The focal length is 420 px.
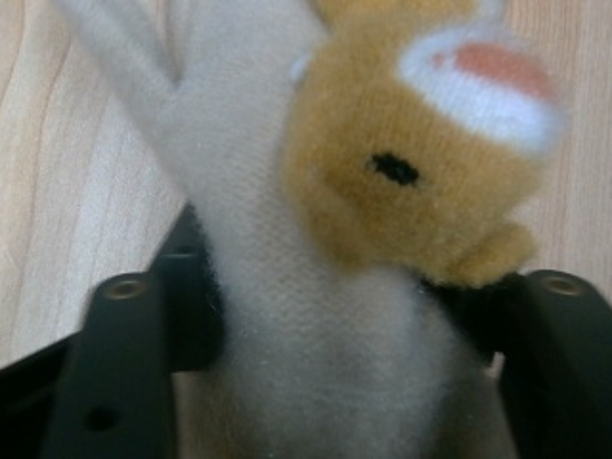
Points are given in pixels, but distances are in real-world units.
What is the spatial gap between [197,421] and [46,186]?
2.96 inches

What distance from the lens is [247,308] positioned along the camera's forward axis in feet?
0.26

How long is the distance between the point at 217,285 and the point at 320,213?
0.03 metres

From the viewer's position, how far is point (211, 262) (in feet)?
0.28

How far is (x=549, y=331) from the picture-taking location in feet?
0.21

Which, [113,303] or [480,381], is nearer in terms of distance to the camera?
[113,303]

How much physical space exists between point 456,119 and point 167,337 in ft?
0.19

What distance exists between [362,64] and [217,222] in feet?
0.14

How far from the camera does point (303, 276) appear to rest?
0.257ft

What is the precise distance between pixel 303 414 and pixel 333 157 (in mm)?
49

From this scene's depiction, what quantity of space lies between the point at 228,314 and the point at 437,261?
42mm

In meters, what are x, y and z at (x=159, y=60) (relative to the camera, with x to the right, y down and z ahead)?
(-0.036, -0.041, 0.100)

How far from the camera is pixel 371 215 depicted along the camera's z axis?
7.3cm

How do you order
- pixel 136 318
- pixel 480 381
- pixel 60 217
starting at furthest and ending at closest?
pixel 60 217 → pixel 480 381 → pixel 136 318

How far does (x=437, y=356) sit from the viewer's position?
8.4 cm

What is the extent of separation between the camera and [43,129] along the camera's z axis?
11.4cm

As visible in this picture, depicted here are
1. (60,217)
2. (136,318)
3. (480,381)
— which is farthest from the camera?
(60,217)

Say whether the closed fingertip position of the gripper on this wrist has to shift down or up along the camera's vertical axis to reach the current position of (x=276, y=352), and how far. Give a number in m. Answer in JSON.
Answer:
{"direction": "down", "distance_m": 0.022}

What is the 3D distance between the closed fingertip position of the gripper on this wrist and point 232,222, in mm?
36

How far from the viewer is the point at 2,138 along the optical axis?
11.3cm

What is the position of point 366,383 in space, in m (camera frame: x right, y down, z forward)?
(0.011, 0.029, 0.079)

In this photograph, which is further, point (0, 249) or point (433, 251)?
point (0, 249)

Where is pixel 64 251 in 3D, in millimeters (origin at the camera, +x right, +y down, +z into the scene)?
(-64, 6, 108)

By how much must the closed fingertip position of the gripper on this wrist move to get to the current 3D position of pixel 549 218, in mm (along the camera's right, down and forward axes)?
(59, -5, 1)

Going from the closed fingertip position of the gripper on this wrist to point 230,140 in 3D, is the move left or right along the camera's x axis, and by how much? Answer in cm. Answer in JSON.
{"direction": "left", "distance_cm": 2.2}

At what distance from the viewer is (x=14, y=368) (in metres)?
0.06

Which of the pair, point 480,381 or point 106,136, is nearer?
point 480,381
